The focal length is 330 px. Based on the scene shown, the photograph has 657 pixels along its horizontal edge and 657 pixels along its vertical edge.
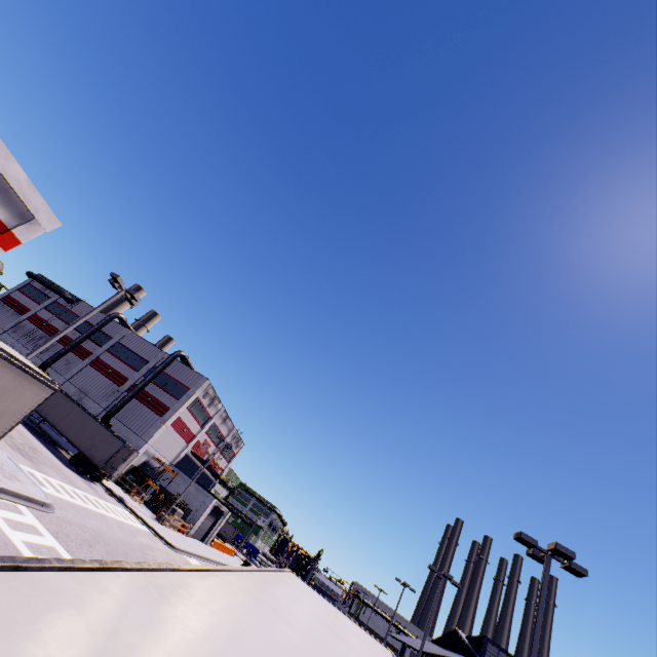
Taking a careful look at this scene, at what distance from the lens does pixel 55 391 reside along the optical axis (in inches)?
426

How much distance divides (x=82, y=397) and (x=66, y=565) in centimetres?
5174

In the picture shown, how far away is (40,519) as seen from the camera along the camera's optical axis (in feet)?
46.7

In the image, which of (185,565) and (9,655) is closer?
(9,655)

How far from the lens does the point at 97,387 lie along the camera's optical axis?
4344 cm

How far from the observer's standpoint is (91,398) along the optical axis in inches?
1668

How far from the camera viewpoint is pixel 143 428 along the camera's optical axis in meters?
39.8

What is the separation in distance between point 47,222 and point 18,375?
1608 cm

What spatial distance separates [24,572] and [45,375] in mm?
12839

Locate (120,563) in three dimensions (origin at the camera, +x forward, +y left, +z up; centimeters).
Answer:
(190, 120, -136)

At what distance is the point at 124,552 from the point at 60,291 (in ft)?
166

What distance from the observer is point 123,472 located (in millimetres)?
37281

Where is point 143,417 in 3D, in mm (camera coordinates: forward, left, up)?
(40719, 22968, -11007)

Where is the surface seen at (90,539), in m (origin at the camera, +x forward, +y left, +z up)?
(16.48, 11.93, -10.59)

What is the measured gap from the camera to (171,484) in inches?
1704

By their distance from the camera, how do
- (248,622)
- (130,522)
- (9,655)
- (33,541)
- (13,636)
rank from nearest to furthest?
1. (9,655)
2. (13,636)
3. (248,622)
4. (33,541)
5. (130,522)

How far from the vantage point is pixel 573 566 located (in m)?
12.4

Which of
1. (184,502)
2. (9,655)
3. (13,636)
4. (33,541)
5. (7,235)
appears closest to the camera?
(9,655)

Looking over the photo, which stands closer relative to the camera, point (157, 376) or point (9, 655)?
point (9, 655)

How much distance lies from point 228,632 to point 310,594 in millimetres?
5452

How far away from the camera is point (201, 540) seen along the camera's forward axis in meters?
45.0

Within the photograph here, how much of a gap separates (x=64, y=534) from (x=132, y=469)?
2781 cm

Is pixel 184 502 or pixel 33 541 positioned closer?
pixel 33 541
